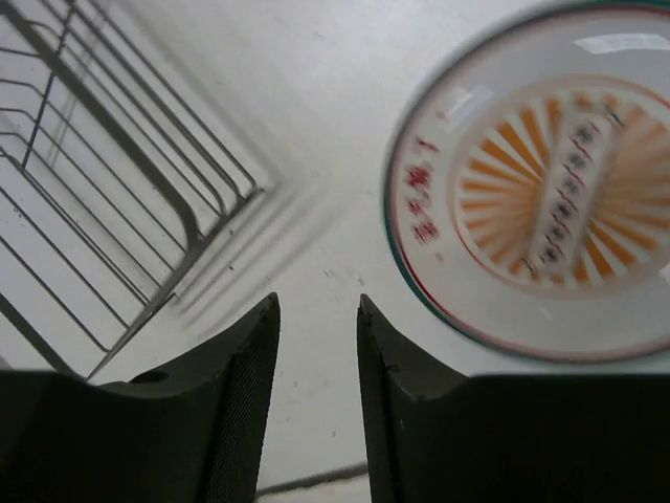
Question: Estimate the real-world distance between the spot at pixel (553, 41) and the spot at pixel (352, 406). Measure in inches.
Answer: 12.7 inches.

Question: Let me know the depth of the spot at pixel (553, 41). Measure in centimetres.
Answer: 20.8 centimetres.

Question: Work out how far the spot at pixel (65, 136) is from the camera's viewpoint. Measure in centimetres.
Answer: 39.0 centimetres.

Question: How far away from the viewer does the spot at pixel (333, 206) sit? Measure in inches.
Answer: 12.0 inches.

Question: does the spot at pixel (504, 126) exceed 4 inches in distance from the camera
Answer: Yes.

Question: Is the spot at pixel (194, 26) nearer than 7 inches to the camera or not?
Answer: No.

